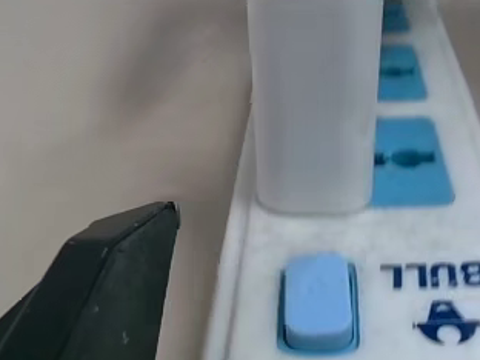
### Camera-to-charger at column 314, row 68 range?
110 mm

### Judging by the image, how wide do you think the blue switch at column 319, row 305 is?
13 mm

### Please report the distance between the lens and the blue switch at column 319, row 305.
106 mm

